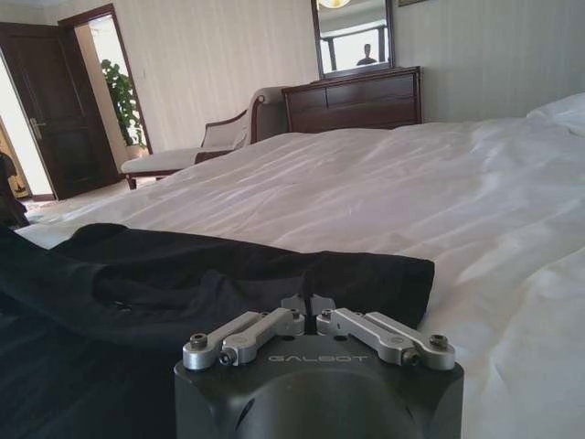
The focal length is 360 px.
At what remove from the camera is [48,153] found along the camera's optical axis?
426.9cm

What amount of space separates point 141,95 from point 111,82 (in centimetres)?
83.9

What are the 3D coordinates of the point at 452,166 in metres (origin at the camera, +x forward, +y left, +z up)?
(0.735, -0.339, 0.116)

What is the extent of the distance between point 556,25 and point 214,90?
3.135m

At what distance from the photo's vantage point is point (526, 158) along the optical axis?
69.5 cm

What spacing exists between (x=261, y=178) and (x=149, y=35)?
4004mm

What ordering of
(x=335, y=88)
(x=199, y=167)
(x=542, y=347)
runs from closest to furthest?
(x=542, y=347)
(x=199, y=167)
(x=335, y=88)

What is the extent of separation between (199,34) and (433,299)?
164.44 inches

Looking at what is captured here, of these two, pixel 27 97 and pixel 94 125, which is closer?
pixel 27 97

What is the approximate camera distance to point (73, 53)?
14.724ft

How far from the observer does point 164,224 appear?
67.0 cm

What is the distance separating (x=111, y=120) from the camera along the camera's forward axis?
194.80 inches

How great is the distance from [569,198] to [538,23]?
10.246ft

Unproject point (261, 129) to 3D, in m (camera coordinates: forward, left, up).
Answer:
(3.204, 0.240, 0.839)

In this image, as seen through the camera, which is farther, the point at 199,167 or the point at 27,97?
the point at 27,97

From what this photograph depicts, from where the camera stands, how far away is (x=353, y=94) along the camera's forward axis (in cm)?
297.0

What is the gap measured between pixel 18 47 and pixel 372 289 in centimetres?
522.0

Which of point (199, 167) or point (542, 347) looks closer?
point (542, 347)

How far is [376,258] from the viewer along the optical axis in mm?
383

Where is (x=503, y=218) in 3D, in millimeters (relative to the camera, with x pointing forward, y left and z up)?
(481, -290, 7)

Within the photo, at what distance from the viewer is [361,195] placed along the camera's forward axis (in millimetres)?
643

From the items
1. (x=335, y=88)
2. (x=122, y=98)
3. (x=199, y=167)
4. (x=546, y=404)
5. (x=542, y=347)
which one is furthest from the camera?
(x=122, y=98)

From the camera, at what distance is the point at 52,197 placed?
4.376 metres
